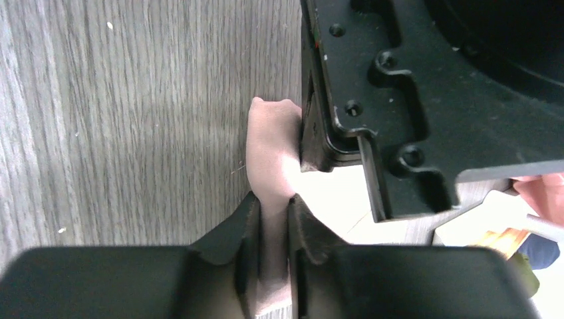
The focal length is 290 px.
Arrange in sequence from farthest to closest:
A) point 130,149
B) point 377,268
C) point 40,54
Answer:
point 130,149
point 40,54
point 377,268

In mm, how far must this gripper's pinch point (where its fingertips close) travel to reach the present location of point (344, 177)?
41

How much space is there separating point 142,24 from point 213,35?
27 mm

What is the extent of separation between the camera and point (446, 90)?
0.178ft

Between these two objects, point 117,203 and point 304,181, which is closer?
point 117,203

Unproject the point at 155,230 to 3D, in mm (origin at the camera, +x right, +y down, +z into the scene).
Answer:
(-55, 30, 128)

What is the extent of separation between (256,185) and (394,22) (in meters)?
0.086

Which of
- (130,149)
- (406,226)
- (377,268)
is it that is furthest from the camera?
(406,226)

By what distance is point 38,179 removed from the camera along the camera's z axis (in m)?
0.097

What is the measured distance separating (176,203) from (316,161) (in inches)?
2.94

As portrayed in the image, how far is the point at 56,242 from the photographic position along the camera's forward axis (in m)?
0.106

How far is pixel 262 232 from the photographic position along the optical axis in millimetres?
125

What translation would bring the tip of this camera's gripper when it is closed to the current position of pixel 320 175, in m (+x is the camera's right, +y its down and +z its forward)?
(0.025, -0.012, 0.005)

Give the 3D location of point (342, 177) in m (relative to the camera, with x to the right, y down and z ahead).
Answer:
(0.035, 0.008, 0.157)

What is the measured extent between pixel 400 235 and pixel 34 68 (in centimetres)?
28.7

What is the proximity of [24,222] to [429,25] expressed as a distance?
5.29 inches

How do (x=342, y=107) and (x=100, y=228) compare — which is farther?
(x=100, y=228)

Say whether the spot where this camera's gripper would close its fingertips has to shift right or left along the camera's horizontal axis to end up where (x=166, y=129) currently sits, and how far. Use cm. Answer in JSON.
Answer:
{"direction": "left", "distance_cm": 4.3}

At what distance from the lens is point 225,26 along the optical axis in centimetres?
12.1

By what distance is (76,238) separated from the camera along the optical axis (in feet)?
0.359

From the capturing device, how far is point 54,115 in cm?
9.5

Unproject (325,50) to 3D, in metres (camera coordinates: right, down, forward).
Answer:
(0.010, -0.025, 0.064)

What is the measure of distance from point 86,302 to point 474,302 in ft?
0.137

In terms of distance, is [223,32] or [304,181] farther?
[304,181]

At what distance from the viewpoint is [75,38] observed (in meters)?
0.093

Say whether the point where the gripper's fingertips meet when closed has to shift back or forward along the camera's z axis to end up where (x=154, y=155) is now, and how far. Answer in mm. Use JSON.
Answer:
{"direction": "back", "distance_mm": 31}

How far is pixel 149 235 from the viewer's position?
12.6 cm
